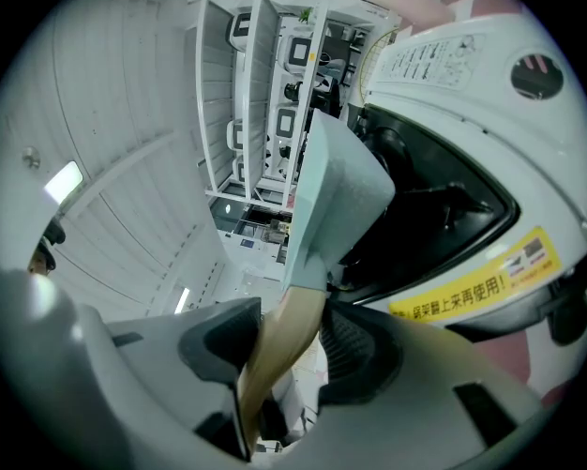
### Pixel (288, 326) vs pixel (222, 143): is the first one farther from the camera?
No

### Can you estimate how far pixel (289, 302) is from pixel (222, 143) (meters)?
Approximately 1.81 m

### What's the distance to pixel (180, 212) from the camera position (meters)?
Approximately 2.17 m

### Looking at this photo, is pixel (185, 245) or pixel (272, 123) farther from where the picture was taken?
Pixel (185, 245)

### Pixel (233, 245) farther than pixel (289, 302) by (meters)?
Approximately 4.80 m

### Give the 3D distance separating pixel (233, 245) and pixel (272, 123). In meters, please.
Approximately 4.57 m

